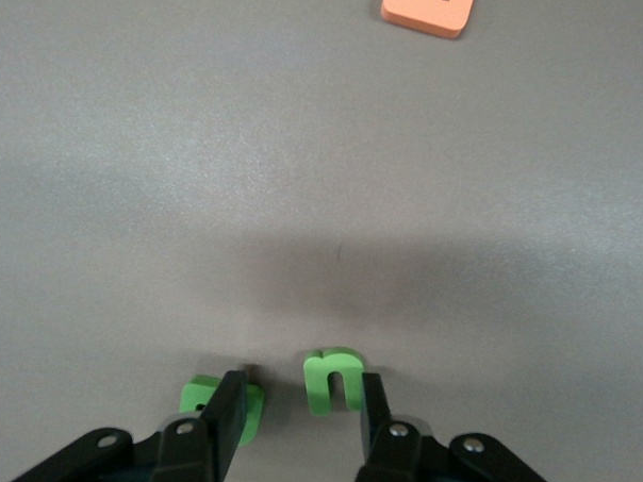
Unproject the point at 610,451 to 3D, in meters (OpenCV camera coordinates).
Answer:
(0.120, 0.087, 0.166)

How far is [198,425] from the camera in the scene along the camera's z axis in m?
0.116

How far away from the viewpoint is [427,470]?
103 millimetres

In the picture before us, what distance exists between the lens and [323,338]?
0.164m

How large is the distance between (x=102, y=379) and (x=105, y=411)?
1.3 centimetres

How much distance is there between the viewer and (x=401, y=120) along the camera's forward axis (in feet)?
0.522

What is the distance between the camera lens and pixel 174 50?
0.158 meters

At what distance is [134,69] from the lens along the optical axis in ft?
0.521

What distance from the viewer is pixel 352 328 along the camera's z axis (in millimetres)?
164

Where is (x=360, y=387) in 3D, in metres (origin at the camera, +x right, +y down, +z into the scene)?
(0.015, 0.057, 0.158)

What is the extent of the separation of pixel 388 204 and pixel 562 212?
6.9cm

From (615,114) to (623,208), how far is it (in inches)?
1.44

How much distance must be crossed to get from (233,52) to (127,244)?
8.5cm

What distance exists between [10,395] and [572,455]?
0.759ft

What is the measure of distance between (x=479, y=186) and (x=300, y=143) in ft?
0.235

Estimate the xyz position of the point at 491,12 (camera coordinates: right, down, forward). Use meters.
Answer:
(0.065, -0.087, 0.157)

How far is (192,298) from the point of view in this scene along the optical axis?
0.163 metres

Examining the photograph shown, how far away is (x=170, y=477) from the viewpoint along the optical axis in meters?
0.087
